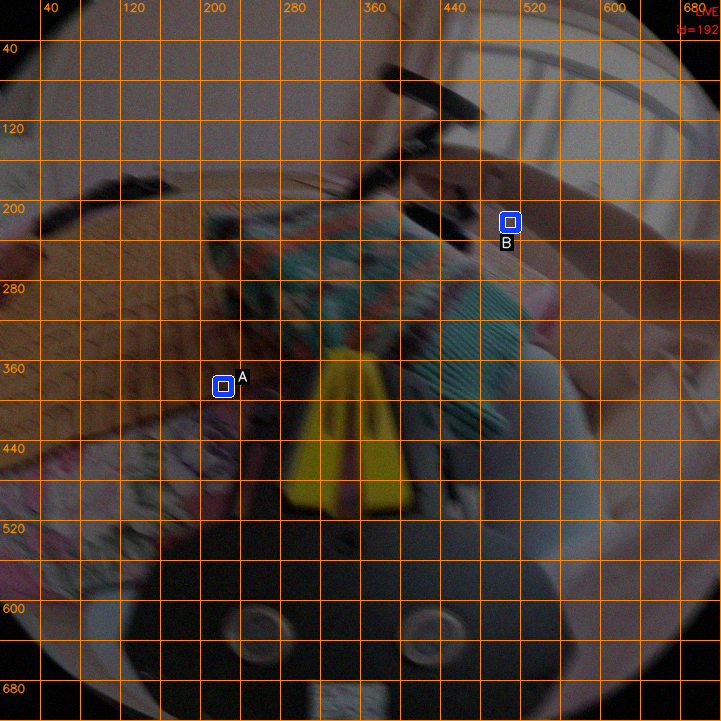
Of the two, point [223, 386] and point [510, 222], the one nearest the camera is point [223, 386].
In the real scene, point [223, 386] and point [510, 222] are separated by 217 cm, point to point.
